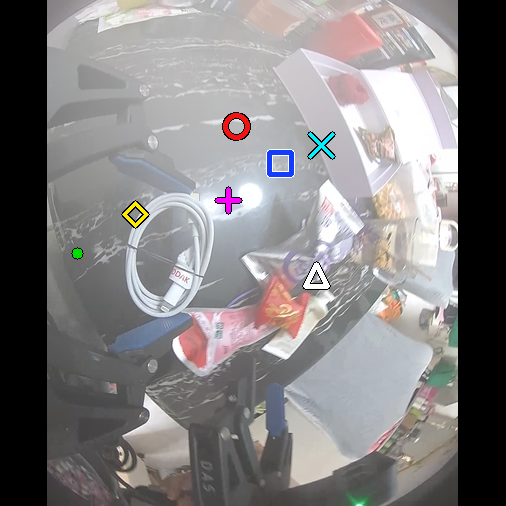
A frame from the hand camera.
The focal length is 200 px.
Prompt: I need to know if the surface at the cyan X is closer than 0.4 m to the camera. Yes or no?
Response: yes

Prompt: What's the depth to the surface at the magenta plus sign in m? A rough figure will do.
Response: 0.18 m

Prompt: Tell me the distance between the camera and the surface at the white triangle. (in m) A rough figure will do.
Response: 0.23 m

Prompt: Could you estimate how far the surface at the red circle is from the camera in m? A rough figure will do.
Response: 0.17 m

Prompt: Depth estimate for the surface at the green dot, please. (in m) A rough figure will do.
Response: 0.12 m

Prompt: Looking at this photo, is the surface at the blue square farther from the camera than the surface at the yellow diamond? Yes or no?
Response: yes

